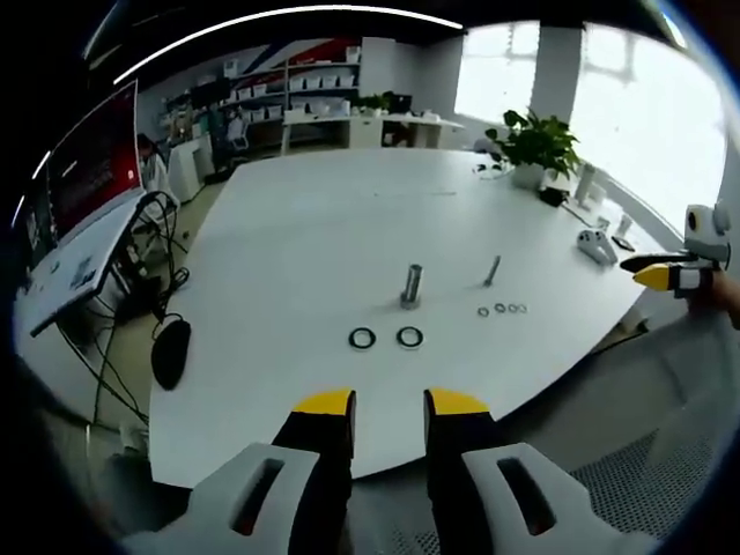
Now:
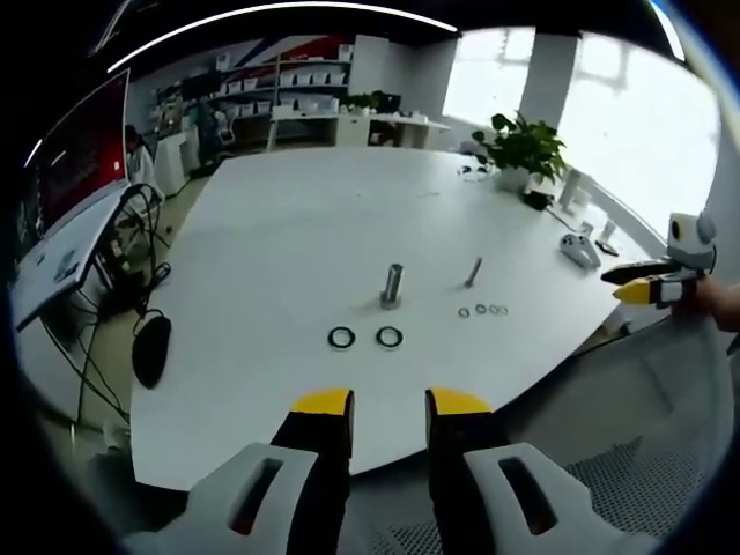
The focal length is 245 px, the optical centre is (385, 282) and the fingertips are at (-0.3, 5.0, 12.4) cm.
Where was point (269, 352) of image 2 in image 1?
[289, 353]
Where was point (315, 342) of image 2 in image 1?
[334, 344]
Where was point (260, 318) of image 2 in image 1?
[280, 320]
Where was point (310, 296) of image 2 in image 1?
[329, 298]
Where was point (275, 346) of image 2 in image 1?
[295, 348]
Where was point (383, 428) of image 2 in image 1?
[397, 428]
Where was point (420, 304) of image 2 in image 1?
[440, 304]
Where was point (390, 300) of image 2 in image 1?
[410, 300]
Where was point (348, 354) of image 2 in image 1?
[368, 355]
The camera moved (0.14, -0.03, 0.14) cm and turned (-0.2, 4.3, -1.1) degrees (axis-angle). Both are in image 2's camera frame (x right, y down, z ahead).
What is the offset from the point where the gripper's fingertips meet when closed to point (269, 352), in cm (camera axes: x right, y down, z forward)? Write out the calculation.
Match in image 1: (289, 353)
Lens distortion: too large to triangulate
Estimated depth ≈ 27.4 cm
Right of the camera ≈ -14.4 cm
Down from the camera ≈ 8.8 cm
Offset = (right, down, depth) - fingertips = (-14.4, 8.8, 27.4) - (-0.3, 5.0, 12.4) = (-14.1, 3.8, 15.0) cm
Would closing now pinch that exact spot? no
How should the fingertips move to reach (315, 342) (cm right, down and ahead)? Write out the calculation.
Match in image 1: (334, 344)
Lens distortion: small
Corrected for the turn = (334, 344) rotated by (0.2, -4.3, 1.1) degrees = (313, 343)
Disparity in x = 313 - 315 = -2 px, too small to triangulate
Estimated depth ≈ 29.6 cm
Right of the camera ≈ -8.9 cm
Down from the camera ≈ 7.7 cm
Offset = (right, down, depth) - fingertips = (-8.9, 7.7, 29.6) - (-0.3, 5.0, 12.4) = (-8.6, 2.7, 17.2) cm
Would closing now pinch that exact spot? no
